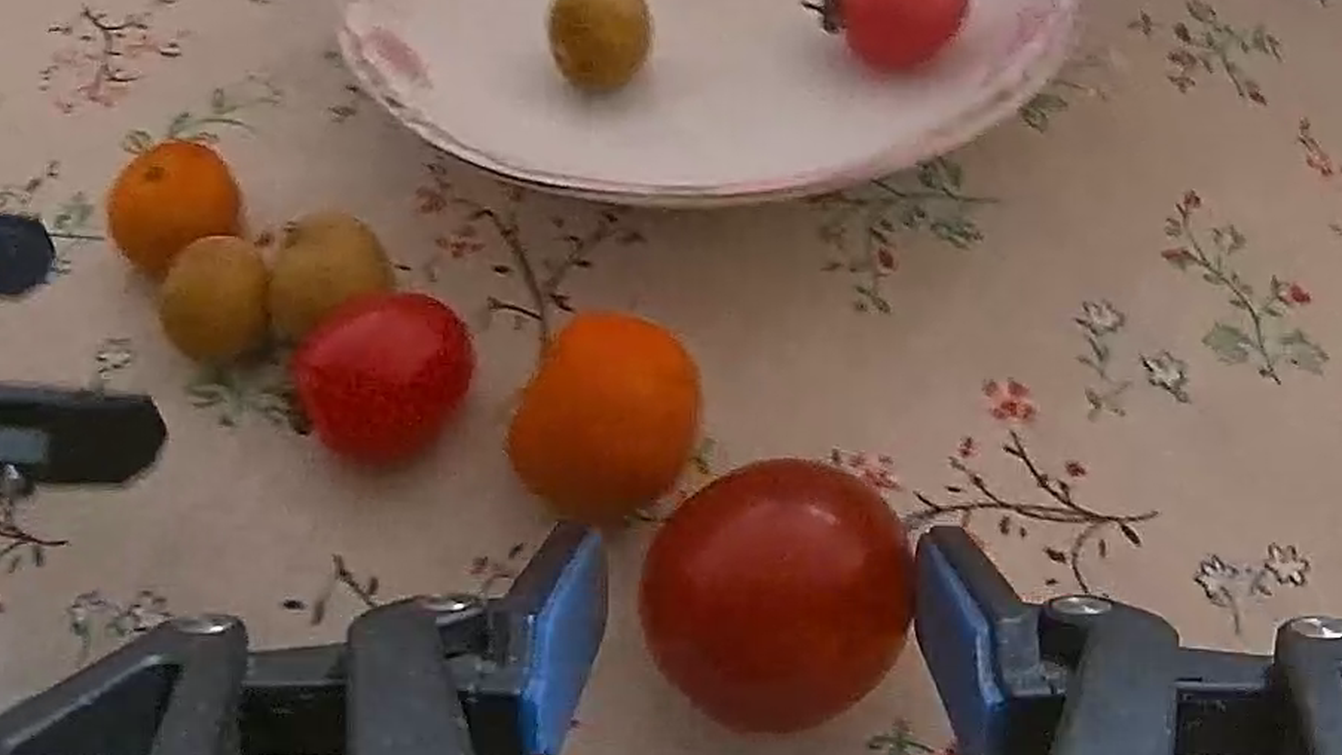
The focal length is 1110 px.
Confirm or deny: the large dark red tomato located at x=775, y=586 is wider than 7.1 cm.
No.
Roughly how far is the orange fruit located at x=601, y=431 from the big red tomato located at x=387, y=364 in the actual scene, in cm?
Around 4.3 cm.
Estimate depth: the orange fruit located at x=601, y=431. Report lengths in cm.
Around 18.1 cm.
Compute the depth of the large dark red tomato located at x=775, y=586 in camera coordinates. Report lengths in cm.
Around 13.3 cm.
